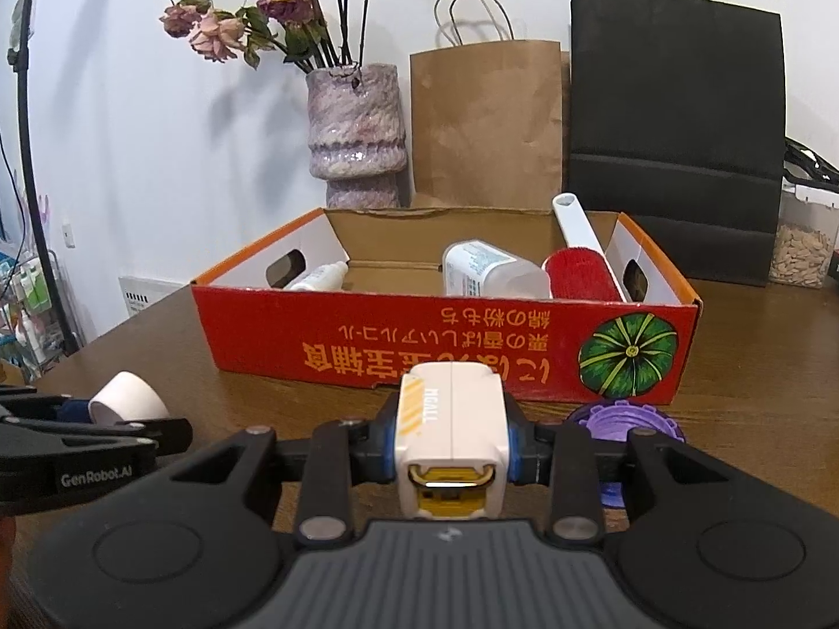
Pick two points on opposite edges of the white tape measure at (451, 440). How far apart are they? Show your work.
Real span ≈ 2.9 cm
Edge pixels: (394, 440), (509, 440)
Span in pixels = 509 − 394 = 115 px
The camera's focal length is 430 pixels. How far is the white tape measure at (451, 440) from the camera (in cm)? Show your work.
Depth = focal length × real span / span in pixels = 430 × 2.9 / 115 = 10.8 cm
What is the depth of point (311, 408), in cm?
25.4
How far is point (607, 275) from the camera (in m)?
0.298
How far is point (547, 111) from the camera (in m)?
0.468
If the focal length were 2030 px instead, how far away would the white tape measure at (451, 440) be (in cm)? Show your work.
Depth = focal length × real span / span in pixels = 2030 × 2.9 / 115 = 51.2 cm
